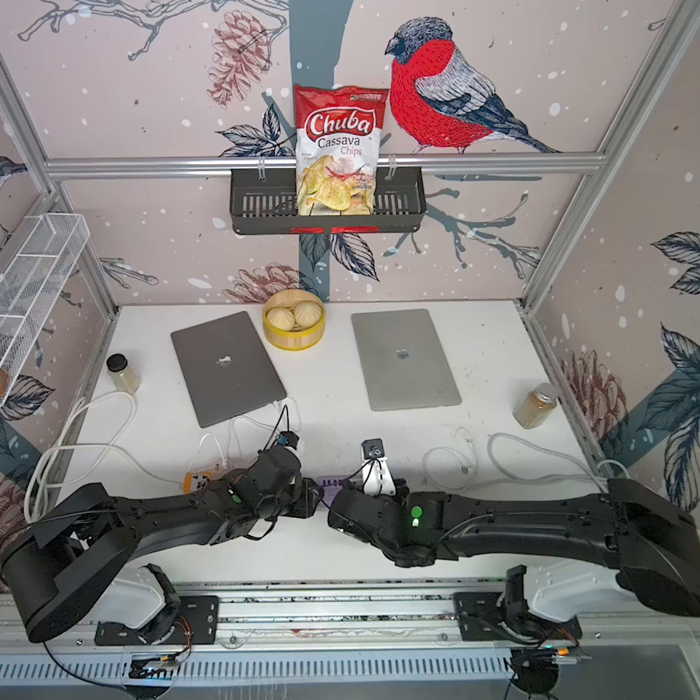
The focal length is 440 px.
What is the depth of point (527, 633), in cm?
64.7
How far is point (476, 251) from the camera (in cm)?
117.4
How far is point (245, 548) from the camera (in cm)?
83.7
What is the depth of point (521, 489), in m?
0.907
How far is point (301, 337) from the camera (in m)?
1.100
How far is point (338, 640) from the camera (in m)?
0.733
